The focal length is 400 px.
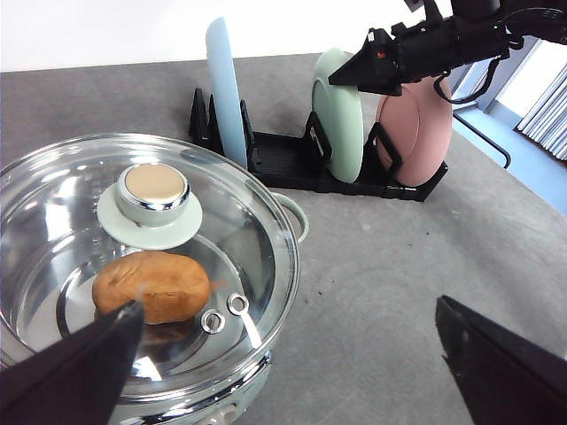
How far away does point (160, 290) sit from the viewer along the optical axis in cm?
33.0

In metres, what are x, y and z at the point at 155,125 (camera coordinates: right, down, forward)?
(-0.219, -0.136, 0.633)

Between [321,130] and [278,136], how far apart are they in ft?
0.306

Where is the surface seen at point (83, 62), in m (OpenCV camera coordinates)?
(-0.357, -0.253, 0.683)

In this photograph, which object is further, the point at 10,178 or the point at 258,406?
the point at 258,406

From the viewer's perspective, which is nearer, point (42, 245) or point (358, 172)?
point (42, 245)

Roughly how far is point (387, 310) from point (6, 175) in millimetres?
428

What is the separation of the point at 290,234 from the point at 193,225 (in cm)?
10.1

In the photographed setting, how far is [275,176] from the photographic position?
0.604 metres

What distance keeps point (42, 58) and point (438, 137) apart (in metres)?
0.620

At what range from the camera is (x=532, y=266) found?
0.689 metres

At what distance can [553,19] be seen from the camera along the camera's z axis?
404 mm

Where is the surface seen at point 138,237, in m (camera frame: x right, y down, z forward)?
(-0.106, 0.018, 0.273)

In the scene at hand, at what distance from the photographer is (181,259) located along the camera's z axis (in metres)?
0.355

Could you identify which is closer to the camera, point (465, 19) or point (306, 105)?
point (465, 19)

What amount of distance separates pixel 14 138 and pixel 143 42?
0.309m

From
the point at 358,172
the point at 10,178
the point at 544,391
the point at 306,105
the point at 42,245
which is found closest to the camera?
the point at 544,391

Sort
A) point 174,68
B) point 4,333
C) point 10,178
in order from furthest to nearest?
point 174,68, point 10,178, point 4,333

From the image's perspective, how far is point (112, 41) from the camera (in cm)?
69.1

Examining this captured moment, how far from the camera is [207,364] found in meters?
0.270

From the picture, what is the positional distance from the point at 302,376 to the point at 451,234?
388mm

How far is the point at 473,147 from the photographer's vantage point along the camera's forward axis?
37.49 inches

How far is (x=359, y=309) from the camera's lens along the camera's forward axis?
505 millimetres
